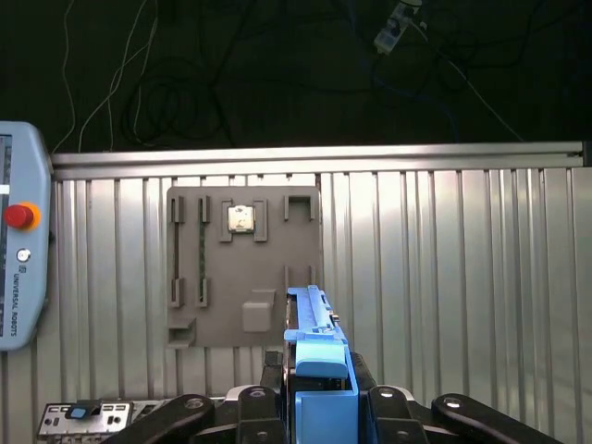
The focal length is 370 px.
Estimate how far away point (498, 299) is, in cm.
50.8
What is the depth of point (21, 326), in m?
0.461
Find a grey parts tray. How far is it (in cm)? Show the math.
Pixel: (245, 244)
Edge pixels: (244, 188), (244, 345)
Span in the image = 345 - 188 = 157 px
Physical span ≈ 21.2 cm
Depth = focal length · physical span / span in the image = 370 · 21.2 / 157 = 50.0 cm
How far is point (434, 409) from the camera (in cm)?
10.9
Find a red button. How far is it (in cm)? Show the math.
Pixel: (19, 216)
Edge pixels: (15, 228), (21, 205)
Span in the image = √((21 - 15)² + (228 - 205)²) = 24 px
Physical span ≈ 2.8 cm
Depth = focal length · physical span / span in the image = 370 · 2.8 / 24 = 43.2 cm
